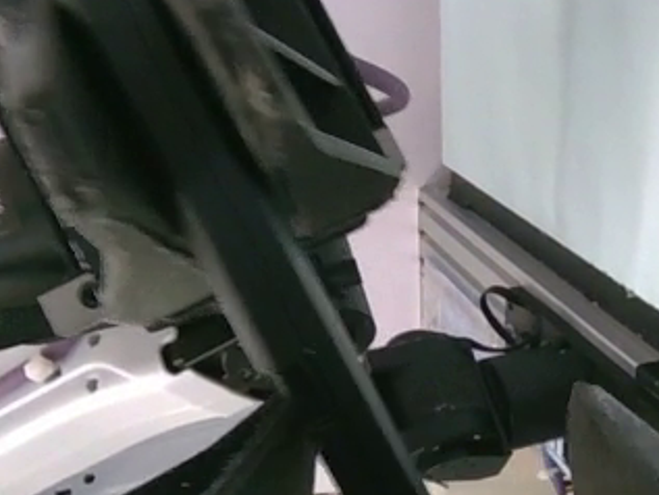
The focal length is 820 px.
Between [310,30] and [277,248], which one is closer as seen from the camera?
[277,248]

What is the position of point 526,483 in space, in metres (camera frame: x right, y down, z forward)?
(0.161, 0.193, 0.638)

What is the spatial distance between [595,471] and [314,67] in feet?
0.31

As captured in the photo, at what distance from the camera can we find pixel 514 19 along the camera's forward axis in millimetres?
553

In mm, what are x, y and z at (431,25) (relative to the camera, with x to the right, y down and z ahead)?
(91, -193, 720)

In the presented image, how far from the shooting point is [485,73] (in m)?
0.61

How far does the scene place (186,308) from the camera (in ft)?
0.53

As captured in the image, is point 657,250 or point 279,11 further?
point 657,250

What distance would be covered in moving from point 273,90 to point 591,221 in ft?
1.41

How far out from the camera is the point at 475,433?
453 mm

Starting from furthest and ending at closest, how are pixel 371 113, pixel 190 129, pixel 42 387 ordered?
1. pixel 42 387
2. pixel 371 113
3. pixel 190 129

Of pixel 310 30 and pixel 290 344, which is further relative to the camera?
pixel 310 30

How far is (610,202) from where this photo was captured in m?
0.47

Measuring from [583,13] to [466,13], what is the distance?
0.17 metres

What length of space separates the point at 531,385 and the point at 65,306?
0.36m

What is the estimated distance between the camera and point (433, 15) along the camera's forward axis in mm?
717

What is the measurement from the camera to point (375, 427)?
0.10 meters

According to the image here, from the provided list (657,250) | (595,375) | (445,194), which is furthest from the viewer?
(445,194)

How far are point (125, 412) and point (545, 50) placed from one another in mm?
346

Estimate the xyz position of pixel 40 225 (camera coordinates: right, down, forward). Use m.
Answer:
(-0.081, -0.006, 0.246)

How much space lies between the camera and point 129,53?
103 mm

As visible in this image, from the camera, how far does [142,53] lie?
0.338 feet

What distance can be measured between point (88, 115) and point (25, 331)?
184 millimetres
